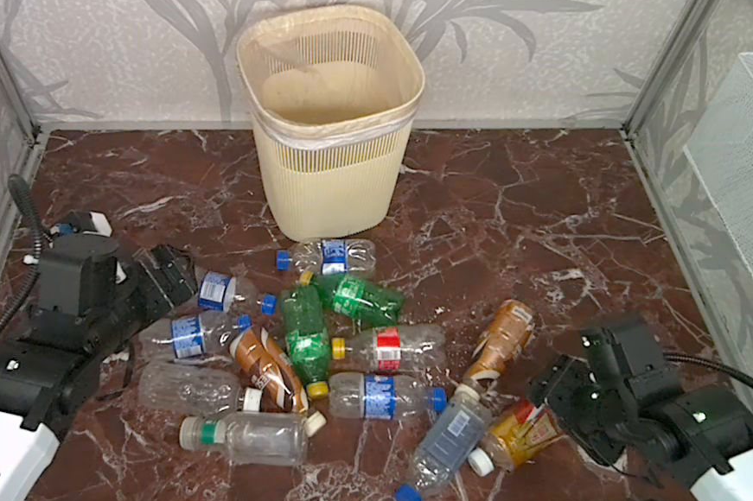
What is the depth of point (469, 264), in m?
1.046
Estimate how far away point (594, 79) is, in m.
1.215
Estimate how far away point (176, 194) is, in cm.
114.0
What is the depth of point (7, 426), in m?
0.481
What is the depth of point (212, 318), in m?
0.909
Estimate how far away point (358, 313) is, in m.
0.987
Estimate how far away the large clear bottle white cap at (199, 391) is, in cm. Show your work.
True span ≈ 16.6 cm
Edge pixels: (137, 391), (261, 391)
Apparent span = 261 - 137 = 124 px
Focal length ≈ 640 px
Depth = focal length × true span / apparent span = 640 × 16.6 / 124 = 85.7 cm
